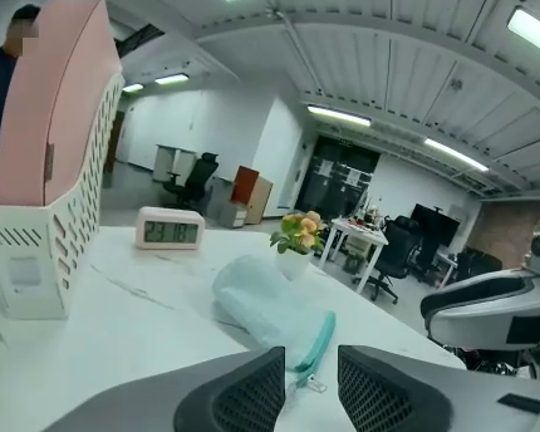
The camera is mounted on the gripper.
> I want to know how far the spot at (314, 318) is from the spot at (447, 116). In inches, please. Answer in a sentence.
A string stretched from the spot at (314, 318) to the spot at (447, 116) would measure 137in.
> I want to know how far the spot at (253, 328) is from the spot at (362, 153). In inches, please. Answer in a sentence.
A string stretched from the spot at (253, 328) to the spot at (362, 153) would measure 192in.
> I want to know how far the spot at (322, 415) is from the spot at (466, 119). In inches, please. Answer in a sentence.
A string stretched from the spot at (322, 415) to the spot at (466, 119) would measure 139in.
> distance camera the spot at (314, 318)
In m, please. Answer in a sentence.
The camera is separated from the spot at (314, 318) by 0.25m.
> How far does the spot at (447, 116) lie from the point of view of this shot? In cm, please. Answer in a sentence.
The camera is separated from the spot at (447, 116) by 198cm.
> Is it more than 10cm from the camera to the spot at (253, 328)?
yep
